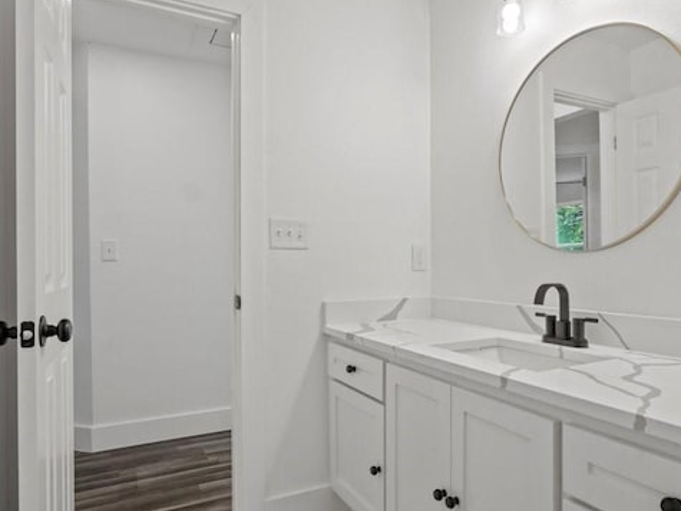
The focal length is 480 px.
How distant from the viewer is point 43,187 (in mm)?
1111

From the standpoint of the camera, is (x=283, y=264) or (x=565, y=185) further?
(x=283, y=264)

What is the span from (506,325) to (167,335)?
80.5 inches

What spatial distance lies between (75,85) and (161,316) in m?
1.40

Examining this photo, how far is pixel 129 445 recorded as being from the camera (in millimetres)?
2786

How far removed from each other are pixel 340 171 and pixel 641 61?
3.70ft

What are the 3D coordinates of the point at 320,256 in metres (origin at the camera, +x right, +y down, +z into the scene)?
(-0.08, 0.00, 2.01)

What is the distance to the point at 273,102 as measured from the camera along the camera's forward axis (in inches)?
76.3

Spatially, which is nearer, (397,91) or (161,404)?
(397,91)

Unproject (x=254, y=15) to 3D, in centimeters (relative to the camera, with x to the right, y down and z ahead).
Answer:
(-34, -94, 191)

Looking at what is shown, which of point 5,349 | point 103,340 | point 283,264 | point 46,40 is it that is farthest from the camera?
point 103,340

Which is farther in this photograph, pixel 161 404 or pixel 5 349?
pixel 161 404

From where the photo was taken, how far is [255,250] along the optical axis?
6.19 feet

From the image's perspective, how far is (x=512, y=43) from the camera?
6.06 ft

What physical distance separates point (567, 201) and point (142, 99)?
2458 mm

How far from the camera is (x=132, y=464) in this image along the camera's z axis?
2.53 meters

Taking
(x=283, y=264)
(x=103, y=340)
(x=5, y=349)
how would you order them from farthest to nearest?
(x=103, y=340)
(x=283, y=264)
(x=5, y=349)

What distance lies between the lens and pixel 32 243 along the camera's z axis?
1.03 m

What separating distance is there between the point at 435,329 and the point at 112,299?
6.36 ft

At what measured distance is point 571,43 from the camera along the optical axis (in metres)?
1.60

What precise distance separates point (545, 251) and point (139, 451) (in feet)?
7.89

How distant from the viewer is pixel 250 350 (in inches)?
73.7

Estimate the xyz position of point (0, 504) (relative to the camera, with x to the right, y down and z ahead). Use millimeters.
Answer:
(-928, 681, 1322)
